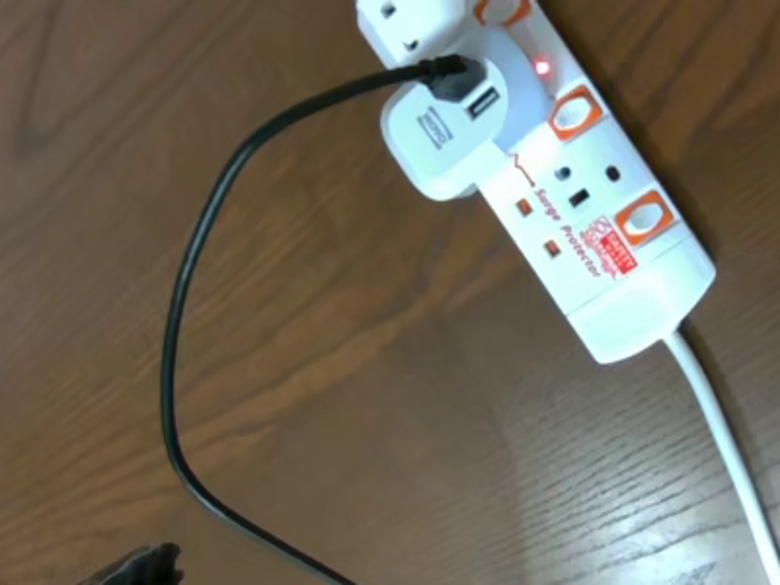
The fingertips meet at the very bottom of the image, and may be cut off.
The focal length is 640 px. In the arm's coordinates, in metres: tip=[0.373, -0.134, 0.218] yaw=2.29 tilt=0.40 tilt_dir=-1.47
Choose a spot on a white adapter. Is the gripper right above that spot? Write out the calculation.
White adapter: at (525, 143)
Spot straight below the gripper: (624, 338)
Offset right in the image ≈ -0.046 m
Offset up in the image ≈ 0.086 m
Image right, in the arm's axes = (cos(yaw), sin(yaw)) = (cos(2.29), sin(2.29)) = (-0.659, 0.752)
Image up, in the arm's axes = (-sin(yaw), cos(yaw)) = (-0.752, -0.659)
Move = offset right × image right + offset up × image up = -0.046 × (-0.659, 0.752) + 0.086 × (-0.752, -0.659) = (-0.034, -0.091) m
Goal = tip + move = (0.373, -0.134) + (-0.034, -0.091) = (0.339, -0.225) m
Distance to move = √((-0.034)² + (-0.091)²) = 0.097 m
Lined up (within 0.02 m)? 0.097 ≥ 0.02, so no
